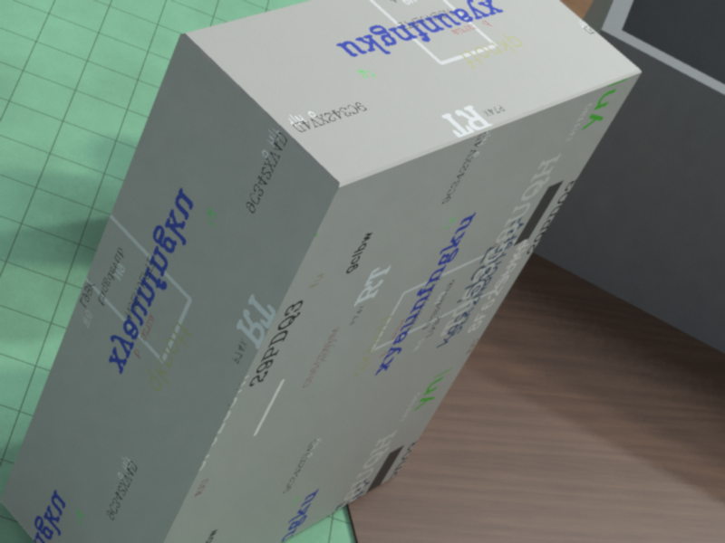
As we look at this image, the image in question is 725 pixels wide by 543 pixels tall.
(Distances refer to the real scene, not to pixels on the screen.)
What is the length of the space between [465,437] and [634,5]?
33.4cm

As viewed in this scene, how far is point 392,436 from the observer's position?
636 millimetres

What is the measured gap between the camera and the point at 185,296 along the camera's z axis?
0.499 metres

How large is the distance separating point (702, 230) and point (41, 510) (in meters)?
0.346

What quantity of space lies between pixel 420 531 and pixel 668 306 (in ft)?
0.692

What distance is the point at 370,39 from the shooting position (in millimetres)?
501

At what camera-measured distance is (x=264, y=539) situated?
2.010 feet

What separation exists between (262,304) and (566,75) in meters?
0.124

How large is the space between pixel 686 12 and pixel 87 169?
1.196ft

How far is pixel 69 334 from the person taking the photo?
0.541 metres

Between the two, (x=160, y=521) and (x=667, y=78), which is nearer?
(x=160, y=521)

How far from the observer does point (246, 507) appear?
57.3cm

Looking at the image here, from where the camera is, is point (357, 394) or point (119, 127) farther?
point (119, 127)

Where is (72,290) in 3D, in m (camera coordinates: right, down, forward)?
(-0.115, 0.007, 0.686)

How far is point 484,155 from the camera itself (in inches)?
19.79

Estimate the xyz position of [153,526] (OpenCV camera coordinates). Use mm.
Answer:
(-65, 80, 541)

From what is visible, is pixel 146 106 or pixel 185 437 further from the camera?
pixel 146 106

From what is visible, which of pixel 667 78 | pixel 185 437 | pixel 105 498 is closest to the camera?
pixel 185 437

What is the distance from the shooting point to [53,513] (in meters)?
0.576

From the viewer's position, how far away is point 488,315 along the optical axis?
2.015 ft

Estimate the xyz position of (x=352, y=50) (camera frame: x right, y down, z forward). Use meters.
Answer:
(-0.003, -0.063, 0.493)

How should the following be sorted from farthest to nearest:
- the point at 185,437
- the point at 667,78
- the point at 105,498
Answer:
the point at 667,78 > the point at 105,498 > the point at 185,437

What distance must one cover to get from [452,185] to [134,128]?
30.4 cm
